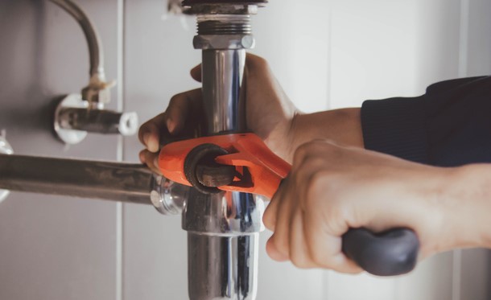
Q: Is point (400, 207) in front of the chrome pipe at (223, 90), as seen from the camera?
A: yes
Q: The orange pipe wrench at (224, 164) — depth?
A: Its depth is about 78.9 cm.
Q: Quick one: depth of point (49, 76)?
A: About 113.4 cm from the camera.
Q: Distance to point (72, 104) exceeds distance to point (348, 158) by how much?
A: Estimated 45.8 cm.
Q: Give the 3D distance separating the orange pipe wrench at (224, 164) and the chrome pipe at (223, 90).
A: approx 9.9 cm
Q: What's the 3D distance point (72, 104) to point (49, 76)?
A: Around 4.1 cm.
